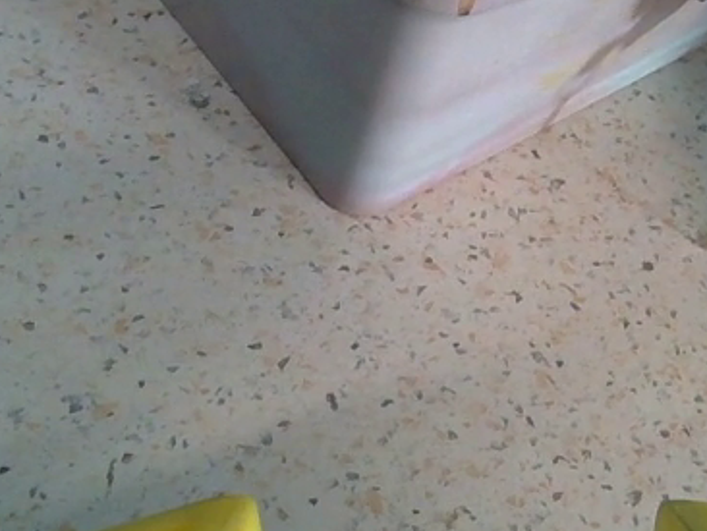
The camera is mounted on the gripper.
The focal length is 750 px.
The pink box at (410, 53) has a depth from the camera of 15.1 centimetres.
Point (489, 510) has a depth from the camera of 16.9 centimetres.
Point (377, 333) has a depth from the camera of 18.6 centimetres.
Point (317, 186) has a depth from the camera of 20.2 centimetres.
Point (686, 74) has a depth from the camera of 26.5 centimetres.
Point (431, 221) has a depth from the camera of 20.7 centimetres.
